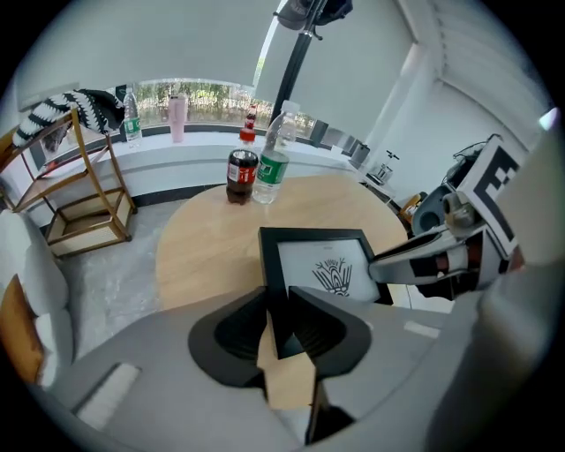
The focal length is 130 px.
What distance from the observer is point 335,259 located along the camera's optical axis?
0.482 ft

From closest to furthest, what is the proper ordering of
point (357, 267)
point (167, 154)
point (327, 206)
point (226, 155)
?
point (357, 267) < point (327, 206) < point (167, 154) < point (226, 155)

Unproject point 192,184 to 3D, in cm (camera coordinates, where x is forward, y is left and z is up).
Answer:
(78.6, 59.7, 26.5)

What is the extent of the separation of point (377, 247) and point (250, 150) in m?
0.454

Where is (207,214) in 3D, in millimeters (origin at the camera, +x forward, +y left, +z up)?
(265, 155, 21)

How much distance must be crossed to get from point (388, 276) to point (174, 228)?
0.344 m

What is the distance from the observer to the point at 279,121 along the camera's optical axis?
0.210m

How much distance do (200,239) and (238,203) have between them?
128 mm

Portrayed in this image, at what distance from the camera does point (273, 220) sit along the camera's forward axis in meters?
0.312

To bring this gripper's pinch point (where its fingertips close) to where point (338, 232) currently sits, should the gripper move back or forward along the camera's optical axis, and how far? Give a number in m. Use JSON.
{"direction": "forward", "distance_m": 0.052}

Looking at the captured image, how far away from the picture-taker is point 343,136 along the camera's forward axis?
63.21 inches

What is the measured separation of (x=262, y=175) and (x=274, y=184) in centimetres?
3.5

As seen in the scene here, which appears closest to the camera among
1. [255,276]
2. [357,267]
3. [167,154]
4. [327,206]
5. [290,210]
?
[357,267]

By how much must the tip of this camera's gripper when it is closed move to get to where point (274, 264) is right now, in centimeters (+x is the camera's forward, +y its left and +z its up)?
(1.6, 1.3, 1.4)

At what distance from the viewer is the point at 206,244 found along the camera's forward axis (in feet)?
0.726

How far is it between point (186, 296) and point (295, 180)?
0.464 m

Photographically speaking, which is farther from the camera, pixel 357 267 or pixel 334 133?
pixel 334 133

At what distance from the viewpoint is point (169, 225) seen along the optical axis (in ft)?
0.712

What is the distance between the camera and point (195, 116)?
0.741m

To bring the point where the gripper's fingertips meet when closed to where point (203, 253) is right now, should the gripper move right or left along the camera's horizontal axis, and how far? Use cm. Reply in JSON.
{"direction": "left", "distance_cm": 14.1}

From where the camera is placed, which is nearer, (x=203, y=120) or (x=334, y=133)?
(x=203, y=120)

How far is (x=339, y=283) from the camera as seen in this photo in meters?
0.136

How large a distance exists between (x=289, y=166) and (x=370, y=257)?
108.4cm

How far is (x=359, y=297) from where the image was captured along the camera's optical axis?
0.132 m

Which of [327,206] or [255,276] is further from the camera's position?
[327,206]

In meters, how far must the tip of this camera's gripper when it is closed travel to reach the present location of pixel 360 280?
0.094

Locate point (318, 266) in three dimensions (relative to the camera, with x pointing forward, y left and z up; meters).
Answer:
(0.139, -0.042, -0.047)
